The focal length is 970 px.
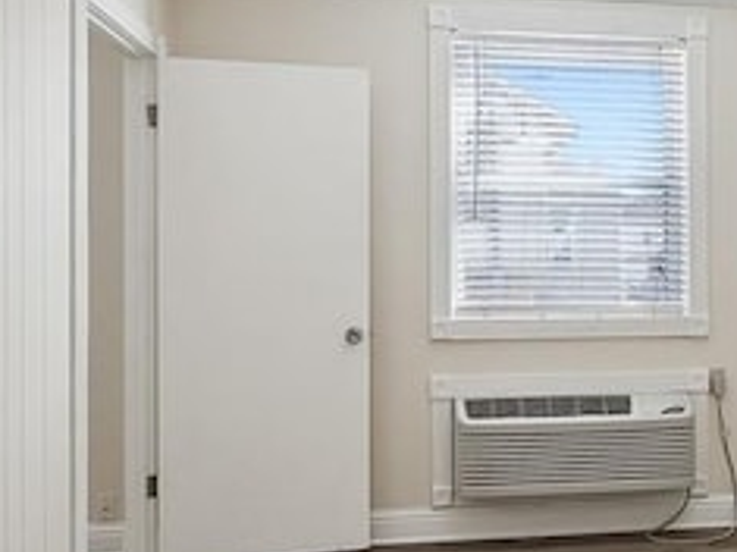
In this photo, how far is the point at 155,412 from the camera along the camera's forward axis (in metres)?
4.01

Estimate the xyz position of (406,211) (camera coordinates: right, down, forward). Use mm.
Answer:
(182, -274, 4185)

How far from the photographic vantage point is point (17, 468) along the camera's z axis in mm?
2717

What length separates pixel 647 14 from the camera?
4100mm

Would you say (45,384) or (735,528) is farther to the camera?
(735,528)

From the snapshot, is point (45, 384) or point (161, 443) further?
point (161, 443)

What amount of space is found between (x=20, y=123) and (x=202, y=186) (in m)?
1.27

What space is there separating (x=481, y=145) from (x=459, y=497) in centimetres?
149

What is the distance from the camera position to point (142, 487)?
4.05 meters

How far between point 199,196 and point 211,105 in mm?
356

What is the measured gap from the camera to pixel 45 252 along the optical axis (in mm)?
2916

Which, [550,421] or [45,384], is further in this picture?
[550,421]

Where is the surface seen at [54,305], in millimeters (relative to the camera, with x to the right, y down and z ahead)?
(-823, 79, 2978)

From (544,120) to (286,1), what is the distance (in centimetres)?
118

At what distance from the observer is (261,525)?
4014mm

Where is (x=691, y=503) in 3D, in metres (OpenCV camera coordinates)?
(1.42, 1.01, 4.09)

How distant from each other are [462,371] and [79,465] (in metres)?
1.59

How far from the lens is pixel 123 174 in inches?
165

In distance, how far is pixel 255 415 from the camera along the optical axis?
3.99 meters

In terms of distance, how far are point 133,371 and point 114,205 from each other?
76 centimetres

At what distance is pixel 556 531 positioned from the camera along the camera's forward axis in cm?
414
